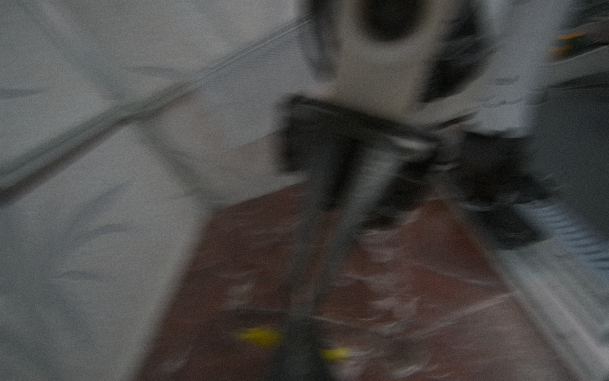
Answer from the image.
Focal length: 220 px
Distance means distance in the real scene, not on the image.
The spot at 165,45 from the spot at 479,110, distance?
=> approximately 69.9 cm
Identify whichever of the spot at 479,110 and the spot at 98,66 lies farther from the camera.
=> the spot at 98,66
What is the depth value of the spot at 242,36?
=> approximately 54.0 cm
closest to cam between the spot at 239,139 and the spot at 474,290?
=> the spot at 474,290
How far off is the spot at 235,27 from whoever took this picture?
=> approximately 52.8 cm
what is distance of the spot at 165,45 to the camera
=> approximately 54.8 cm
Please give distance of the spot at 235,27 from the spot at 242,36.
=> approximately 2.4 cm
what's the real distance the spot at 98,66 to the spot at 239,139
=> approximately 39.9 cm
